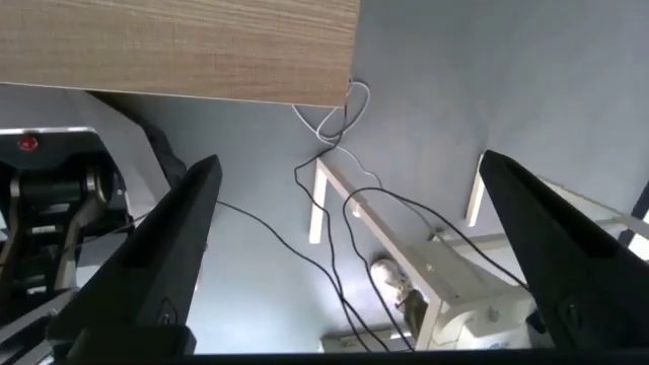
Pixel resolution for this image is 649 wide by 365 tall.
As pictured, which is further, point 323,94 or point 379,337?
point 379,337

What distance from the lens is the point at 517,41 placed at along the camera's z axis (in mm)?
1271

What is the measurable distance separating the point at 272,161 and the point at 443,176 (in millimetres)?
742

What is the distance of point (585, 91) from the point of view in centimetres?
148.8

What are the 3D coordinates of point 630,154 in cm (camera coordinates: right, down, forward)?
(164.3, -14.4, 176.3)

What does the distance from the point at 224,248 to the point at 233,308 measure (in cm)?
29.8

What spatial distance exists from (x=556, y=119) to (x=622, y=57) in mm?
390

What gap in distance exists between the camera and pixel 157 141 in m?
0.990

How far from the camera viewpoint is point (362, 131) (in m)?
1.208

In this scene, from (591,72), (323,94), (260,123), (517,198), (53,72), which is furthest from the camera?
(591,72)

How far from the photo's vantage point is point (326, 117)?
115.2 centimetres

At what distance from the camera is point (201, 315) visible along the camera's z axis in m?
1.323

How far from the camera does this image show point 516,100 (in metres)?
1.384

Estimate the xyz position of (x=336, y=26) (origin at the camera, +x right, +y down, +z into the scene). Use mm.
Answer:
(12, -146, 312)

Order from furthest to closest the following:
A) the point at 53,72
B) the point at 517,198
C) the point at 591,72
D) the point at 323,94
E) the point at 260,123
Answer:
the point at 591,72 > the point at 260,123 > the point at 323,94 > the point at 53,72 > the point at 517,198

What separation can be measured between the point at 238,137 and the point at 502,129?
110.4 centimetres

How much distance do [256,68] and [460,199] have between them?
1392 mm

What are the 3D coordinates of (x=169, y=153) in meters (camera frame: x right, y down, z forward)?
(-0.468, -0.085, 1.007)

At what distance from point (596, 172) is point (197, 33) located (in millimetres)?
2128

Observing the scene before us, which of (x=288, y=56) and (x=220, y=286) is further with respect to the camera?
(x=220, y=286)

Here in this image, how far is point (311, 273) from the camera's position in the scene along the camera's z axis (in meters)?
1.424

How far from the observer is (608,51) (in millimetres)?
1438
